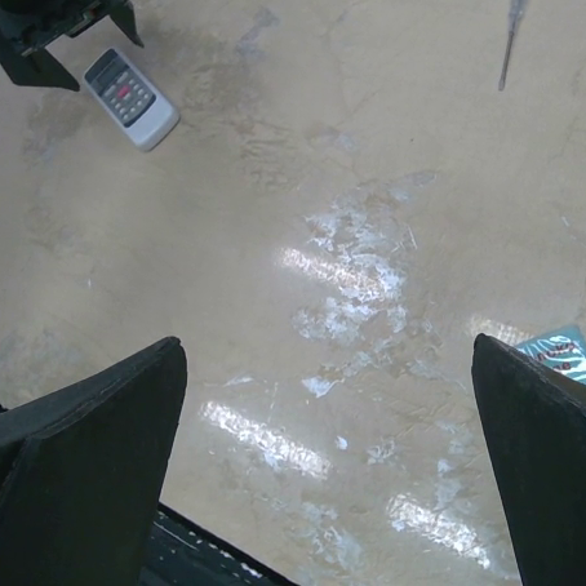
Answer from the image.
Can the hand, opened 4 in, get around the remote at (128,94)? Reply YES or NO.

YES

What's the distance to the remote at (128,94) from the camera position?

That's 51.4 cm.

